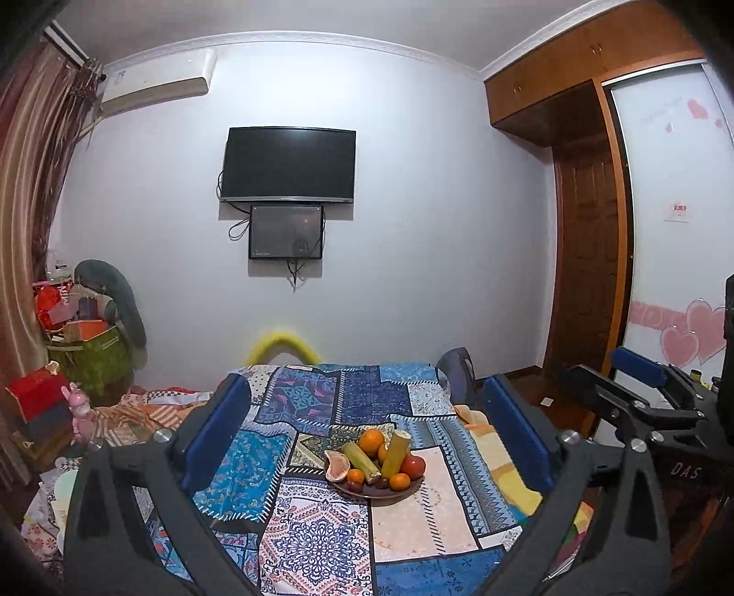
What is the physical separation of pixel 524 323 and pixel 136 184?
2939 mm

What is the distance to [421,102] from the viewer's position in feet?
5.115

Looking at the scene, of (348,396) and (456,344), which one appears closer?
(348,396)

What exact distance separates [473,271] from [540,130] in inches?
50.17

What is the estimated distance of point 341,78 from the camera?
4.586 feet

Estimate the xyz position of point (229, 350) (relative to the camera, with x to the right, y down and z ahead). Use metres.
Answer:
(-0.800, 0.314, 1.469)

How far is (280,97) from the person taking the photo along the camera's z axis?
1327mm

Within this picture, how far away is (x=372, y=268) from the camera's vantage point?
1632mm

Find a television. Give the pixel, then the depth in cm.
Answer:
(288, 166), 135.3 cm

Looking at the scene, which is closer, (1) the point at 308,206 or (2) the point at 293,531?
(2) the point at 293,531

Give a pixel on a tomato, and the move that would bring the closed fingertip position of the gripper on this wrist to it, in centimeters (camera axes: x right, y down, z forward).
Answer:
(413, 466), offset (8.5, 28.4, 32.3)

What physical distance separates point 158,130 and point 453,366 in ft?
7.796

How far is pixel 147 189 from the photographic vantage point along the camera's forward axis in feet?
3.923

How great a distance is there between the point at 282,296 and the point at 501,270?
150.8 cm

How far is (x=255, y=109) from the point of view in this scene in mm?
1302

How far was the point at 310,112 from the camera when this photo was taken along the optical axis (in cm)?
139.5

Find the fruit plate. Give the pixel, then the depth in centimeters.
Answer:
(374,491), 42.5 centimeters

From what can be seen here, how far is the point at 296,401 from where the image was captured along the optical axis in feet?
2.325

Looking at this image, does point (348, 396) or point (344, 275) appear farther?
point (344, 275)

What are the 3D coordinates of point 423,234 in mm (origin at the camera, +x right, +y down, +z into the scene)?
(343, -375, 1688)
